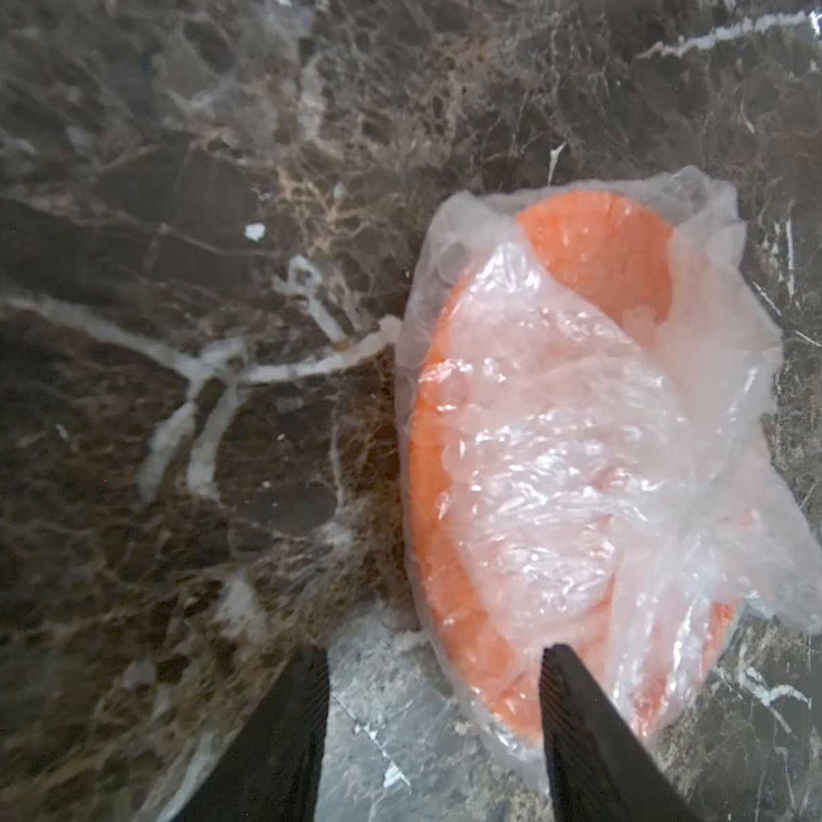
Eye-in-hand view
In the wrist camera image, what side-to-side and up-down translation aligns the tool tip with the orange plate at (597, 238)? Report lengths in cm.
right 4.7 centimetres; up 7.0 centimetres
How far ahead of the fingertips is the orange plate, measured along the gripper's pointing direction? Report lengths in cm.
7.3 centimetres
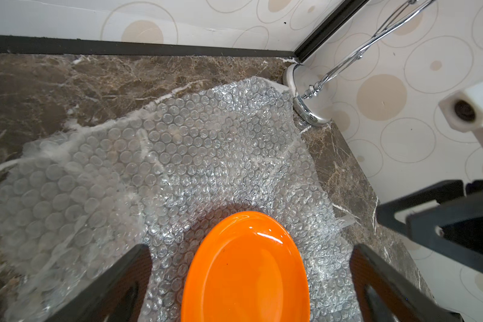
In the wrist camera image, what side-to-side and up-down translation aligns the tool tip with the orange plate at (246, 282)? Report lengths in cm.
left 0.3 centimetres; down 13.8 centimetres
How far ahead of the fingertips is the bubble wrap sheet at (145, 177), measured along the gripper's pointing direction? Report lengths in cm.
10.3 centimetres
